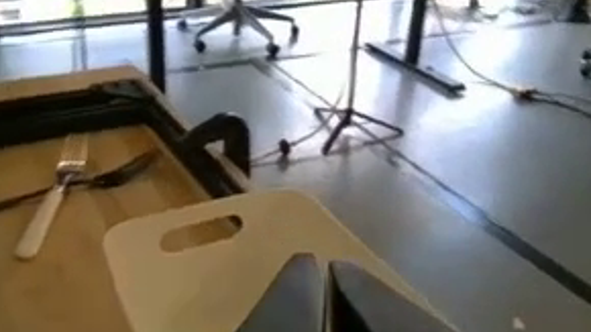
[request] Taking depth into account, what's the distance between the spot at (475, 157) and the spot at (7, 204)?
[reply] 91.4 inches
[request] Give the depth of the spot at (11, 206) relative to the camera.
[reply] 21.8 inches
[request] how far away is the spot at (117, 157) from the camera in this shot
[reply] 25.2 inches
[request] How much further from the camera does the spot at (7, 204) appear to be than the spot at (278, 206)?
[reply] 4.3 inches
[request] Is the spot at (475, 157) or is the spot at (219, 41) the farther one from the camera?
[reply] The spot at (219, 41)
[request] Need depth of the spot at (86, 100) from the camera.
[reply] 28.7 inches
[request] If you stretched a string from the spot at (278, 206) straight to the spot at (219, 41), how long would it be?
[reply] 132.0 inches
